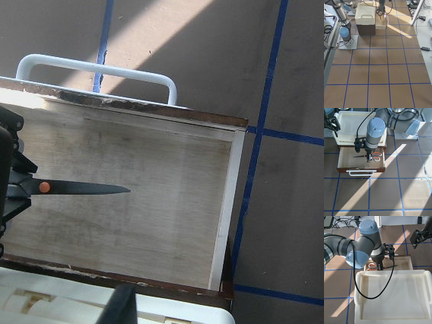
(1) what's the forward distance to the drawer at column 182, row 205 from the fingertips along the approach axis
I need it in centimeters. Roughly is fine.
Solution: 24
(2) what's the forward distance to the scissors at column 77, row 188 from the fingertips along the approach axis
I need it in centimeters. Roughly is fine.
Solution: 20
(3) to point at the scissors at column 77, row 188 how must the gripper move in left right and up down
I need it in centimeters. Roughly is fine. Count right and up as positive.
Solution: [-15, 1]
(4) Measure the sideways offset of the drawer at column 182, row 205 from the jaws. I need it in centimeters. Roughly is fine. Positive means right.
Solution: -5
